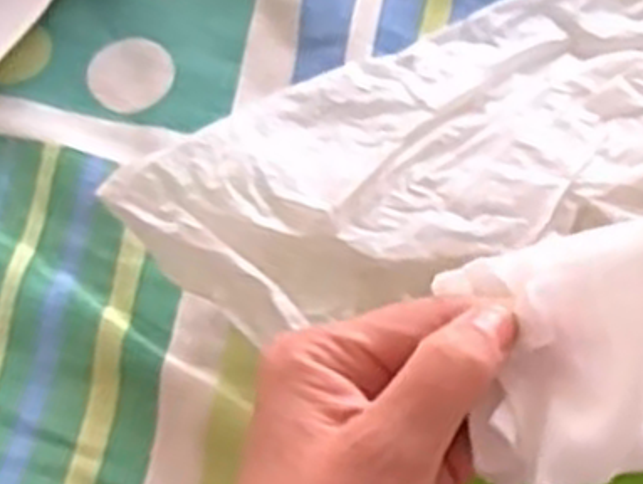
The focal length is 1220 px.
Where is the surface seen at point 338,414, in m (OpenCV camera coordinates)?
(0.004, 0.045, 0.318)

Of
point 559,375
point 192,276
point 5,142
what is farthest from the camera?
point 5,142

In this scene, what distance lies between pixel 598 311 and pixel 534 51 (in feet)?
0.544

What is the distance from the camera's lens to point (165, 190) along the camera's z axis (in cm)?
43.9

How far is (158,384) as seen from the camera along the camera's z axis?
1.463ft

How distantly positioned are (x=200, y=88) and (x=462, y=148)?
0.434ft

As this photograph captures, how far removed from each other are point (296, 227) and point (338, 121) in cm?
4.4

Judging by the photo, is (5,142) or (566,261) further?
(5,142)

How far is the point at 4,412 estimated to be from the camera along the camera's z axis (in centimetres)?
45.6

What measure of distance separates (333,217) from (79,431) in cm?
12.1

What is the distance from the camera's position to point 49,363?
1.515 feet

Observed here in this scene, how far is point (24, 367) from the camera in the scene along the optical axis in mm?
462

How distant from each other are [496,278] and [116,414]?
17.2cm

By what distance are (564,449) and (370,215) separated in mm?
132

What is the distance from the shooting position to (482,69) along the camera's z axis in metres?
0.446

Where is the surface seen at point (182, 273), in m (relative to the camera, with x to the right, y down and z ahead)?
(-0.048, 0.011, 0.435)

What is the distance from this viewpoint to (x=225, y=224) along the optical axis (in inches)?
16.87

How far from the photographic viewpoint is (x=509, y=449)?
0.319 m

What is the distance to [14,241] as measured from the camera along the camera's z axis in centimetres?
48.8

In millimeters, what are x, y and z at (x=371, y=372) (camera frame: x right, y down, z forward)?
(13, 35, 325)

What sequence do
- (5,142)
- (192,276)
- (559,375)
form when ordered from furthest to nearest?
1. (5,142)
2. (192,276)
3. (559,375)

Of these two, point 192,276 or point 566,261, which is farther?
point 192,276
